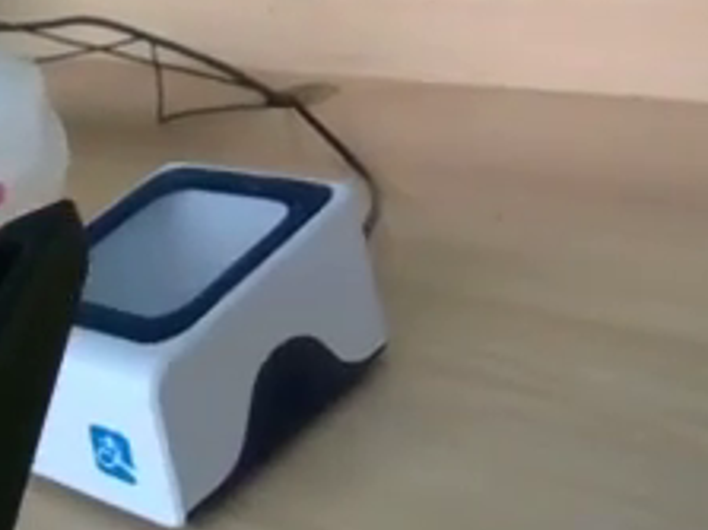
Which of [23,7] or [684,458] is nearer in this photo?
[684,458]

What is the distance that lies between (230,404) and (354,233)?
7.8 cm

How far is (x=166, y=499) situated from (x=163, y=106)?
0.46 m

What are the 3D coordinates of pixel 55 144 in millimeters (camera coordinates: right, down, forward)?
(-157, -64, 564)

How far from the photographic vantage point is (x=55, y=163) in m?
0.56

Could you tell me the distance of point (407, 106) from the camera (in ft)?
2.07

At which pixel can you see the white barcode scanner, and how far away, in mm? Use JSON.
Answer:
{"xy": [201, 337], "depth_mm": 306}

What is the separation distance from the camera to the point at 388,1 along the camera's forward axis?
0.66 meters

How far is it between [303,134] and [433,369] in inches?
11.14

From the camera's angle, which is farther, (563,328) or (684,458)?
(563,328)

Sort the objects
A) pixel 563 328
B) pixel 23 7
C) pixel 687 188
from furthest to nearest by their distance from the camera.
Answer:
pixel 23 7 > pixel 687 188 > pixel 563 328

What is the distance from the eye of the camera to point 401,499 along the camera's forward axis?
1.018 ft

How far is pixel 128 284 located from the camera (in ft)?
1.12

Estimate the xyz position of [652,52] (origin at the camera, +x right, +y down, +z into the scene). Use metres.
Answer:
(0.164, -0.116, 0.554)

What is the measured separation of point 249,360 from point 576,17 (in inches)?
13.48

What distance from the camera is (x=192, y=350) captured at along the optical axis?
30.3cm

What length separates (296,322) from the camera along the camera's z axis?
33.9 centimetres

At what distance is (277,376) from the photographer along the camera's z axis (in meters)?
0.34
